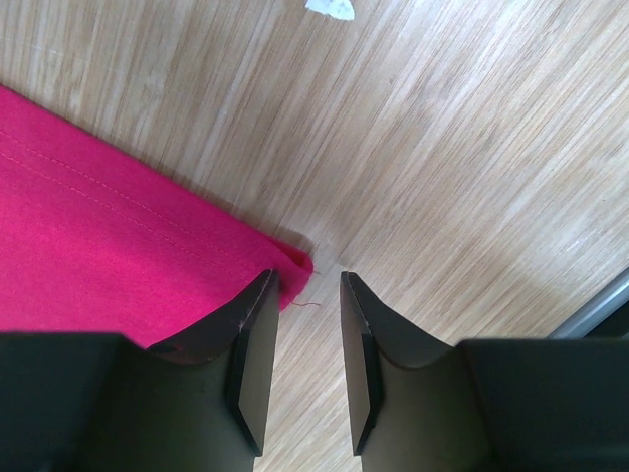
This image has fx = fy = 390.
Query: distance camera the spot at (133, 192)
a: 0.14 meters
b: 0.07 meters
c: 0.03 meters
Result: a
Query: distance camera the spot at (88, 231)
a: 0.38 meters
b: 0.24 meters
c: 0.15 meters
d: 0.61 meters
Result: c
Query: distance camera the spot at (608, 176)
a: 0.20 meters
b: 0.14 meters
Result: b
